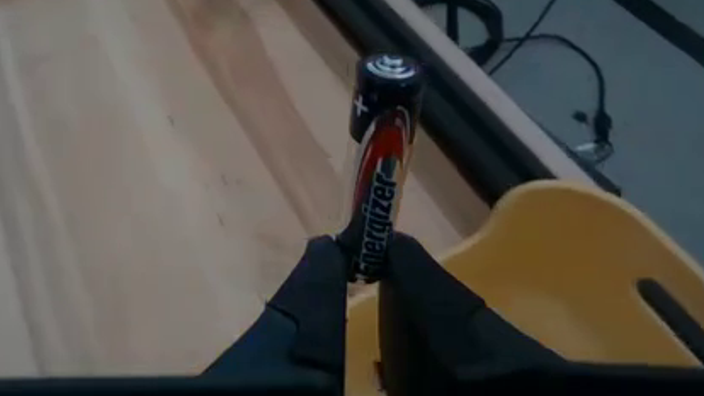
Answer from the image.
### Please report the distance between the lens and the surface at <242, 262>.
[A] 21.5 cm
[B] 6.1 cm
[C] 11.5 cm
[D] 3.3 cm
A

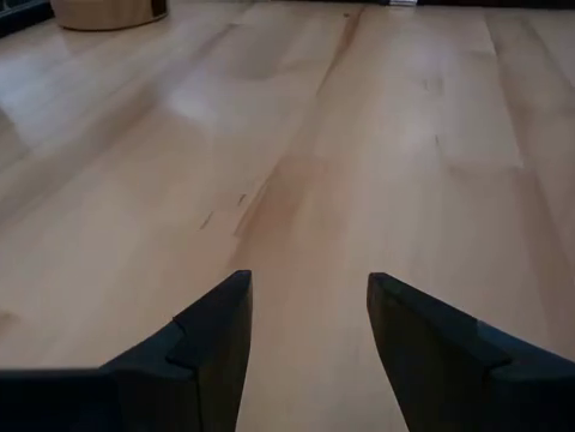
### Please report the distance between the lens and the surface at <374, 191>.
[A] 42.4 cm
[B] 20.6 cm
B

